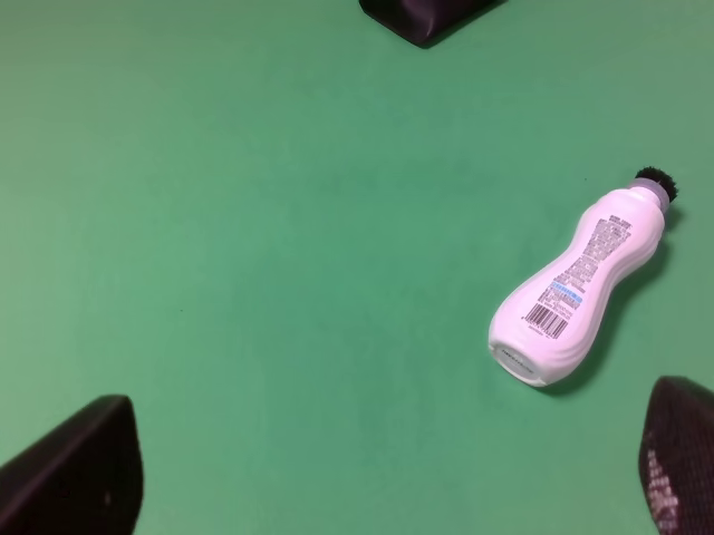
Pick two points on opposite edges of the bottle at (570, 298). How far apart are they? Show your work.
Physical span ≈ 14.4 cm
Edge pixels: (508, 370), (673, 182)
Span in pixels = √((673 - 508)² + (370 - 182)²) = 250 px
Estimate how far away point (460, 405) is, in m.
0.355
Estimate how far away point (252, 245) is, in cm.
41.0
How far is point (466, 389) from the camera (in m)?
0.360
